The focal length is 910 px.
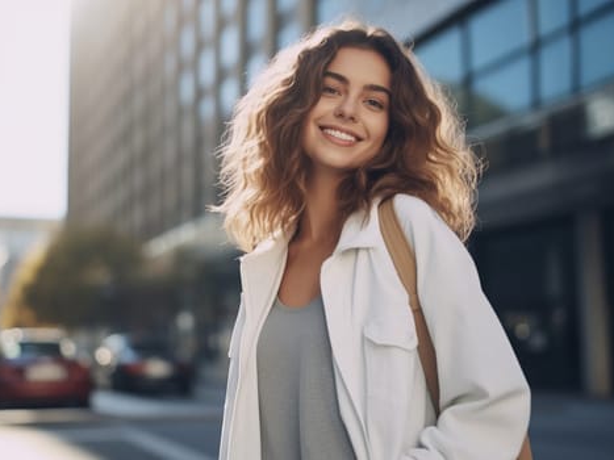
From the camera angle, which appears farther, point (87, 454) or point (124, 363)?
point (124, 363)

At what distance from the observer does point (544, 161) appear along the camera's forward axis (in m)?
17.4

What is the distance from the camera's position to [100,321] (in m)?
45.0

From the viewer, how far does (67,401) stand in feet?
53.3

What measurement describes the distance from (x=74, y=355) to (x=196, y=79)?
1081 inches

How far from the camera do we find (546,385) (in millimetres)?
20419

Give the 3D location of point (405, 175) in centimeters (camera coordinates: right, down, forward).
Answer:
(23, -13, 212)

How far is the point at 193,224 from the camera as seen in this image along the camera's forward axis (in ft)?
136

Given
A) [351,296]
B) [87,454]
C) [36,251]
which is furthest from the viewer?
[36,251]

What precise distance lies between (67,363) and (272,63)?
48.1 feet

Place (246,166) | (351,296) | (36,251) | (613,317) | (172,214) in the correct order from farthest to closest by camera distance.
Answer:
(36,251), (172,214), (613,317), (246,166), (351,296)

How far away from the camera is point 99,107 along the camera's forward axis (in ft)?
229

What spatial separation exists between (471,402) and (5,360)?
15.6 metres

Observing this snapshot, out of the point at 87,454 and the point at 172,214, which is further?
the point at 172,214

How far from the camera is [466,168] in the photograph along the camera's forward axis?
231 centimetres

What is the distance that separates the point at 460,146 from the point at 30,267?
5389cm

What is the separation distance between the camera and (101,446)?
10.2 metres

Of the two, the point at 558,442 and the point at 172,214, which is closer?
the point at 558,442

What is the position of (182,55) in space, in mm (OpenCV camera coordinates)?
(-6312, -8801, 45795)

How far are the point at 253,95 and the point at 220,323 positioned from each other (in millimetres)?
34133

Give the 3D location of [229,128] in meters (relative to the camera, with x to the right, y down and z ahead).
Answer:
(-0.30, -0.39, 3.47)

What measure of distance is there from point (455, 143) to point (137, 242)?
44.2 m

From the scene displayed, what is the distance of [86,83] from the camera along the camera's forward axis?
77.9m
